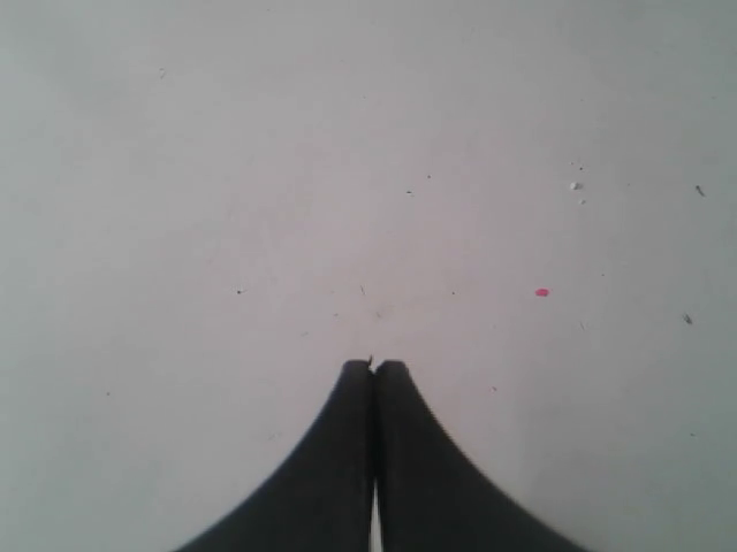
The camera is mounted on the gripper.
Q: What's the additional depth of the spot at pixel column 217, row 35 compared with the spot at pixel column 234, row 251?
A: 17.2 centimeters
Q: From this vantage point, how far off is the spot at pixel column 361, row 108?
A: 37.5 centimeters
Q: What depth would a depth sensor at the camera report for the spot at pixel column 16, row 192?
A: 39.2 centimeters
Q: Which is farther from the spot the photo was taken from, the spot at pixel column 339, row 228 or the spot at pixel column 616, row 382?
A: the spot at pixel column 339, row 228
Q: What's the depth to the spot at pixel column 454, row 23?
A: 42.0 centimeters
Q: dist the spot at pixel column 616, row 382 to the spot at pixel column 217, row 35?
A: 41.5 centimeters
